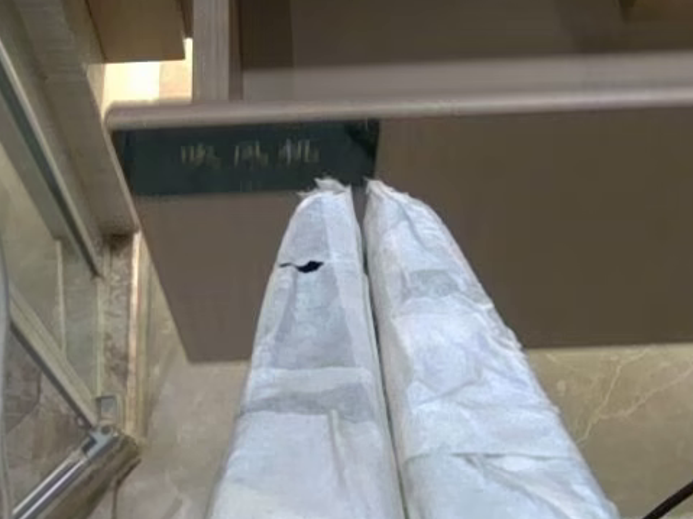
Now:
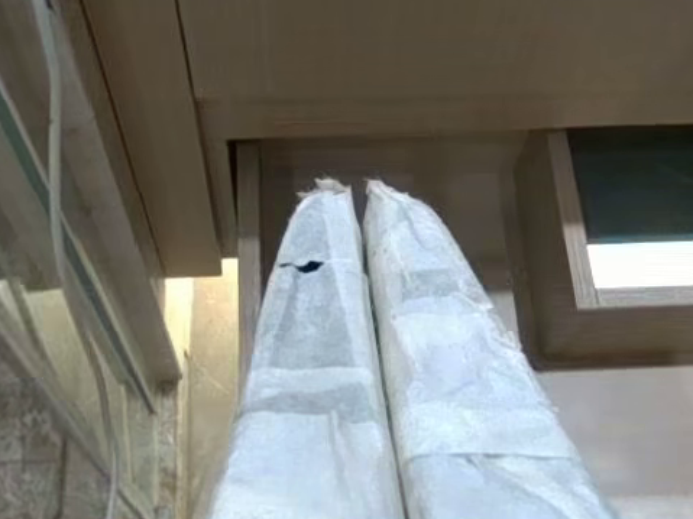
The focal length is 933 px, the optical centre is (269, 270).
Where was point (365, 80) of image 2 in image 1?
out of view
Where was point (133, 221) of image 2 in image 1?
out of view
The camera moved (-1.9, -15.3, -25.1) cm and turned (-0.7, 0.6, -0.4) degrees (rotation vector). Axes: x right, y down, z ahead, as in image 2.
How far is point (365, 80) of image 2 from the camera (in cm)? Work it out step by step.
In image 1: out of view, so can't triangulate
Depth ≈ 62.8 cm
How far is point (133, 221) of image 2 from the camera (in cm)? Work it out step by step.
In image 1: out of view, so can't triangulate
Depth ≈ 72.4 cm
